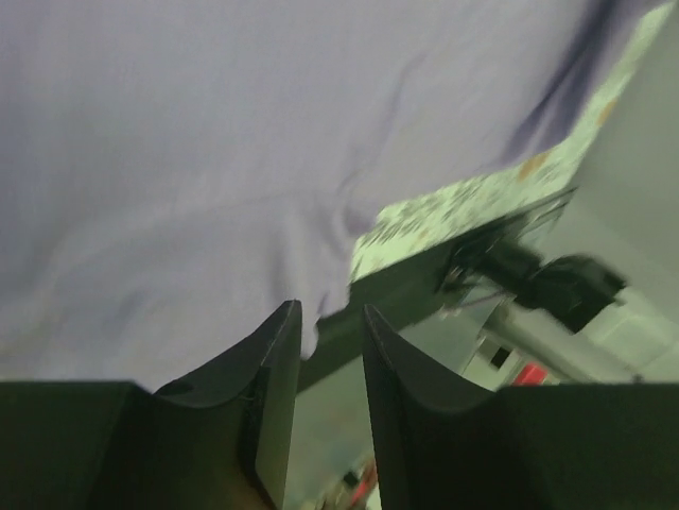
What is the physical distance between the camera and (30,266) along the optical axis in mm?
148

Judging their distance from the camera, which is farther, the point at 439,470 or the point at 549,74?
the point at 549,74

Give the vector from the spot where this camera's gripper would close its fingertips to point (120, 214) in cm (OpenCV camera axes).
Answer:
(-8.1, -3.6, 1.3)

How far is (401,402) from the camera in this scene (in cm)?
6.2

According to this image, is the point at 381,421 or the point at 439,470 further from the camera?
the point at 381,421

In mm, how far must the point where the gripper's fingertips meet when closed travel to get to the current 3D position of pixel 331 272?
152

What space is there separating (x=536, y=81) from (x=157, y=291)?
35.2cm

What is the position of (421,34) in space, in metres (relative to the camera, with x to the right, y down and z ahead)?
(0.049, -0.122, 0.224)

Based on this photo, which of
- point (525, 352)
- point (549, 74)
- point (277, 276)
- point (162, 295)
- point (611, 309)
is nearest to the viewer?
point (162, 295)

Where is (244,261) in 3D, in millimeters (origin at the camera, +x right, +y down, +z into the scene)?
(-48, 2, 230)

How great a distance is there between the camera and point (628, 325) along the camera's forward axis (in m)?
0.418

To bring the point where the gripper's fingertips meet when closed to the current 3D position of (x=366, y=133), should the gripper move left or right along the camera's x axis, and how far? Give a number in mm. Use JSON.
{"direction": "right", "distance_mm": 22}

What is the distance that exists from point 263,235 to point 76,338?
0.100m

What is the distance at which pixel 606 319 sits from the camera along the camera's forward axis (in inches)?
16.84

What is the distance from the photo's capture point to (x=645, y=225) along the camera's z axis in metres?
0.645

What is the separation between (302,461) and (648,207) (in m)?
0.633

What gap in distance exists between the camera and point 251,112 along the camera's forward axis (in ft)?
0.584

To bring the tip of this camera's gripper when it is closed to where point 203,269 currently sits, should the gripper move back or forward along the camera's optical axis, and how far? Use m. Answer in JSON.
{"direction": "forward", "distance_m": 0.062}

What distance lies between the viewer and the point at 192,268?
20.5 cm

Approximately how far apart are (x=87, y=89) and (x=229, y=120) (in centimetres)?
5.5

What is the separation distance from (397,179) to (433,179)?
0.052 metres

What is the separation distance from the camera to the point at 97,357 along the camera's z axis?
194mm

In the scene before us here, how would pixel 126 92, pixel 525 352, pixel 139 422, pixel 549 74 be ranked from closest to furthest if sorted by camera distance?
pixel 139 422, pixel 126 92, pixel 549 74, pixel 525 352

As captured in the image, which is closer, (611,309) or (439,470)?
(439,470)

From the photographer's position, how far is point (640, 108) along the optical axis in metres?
0.604

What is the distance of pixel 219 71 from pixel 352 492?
749 millimetres

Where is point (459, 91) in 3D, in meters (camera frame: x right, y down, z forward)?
(0.089, -0.115, 0.285)
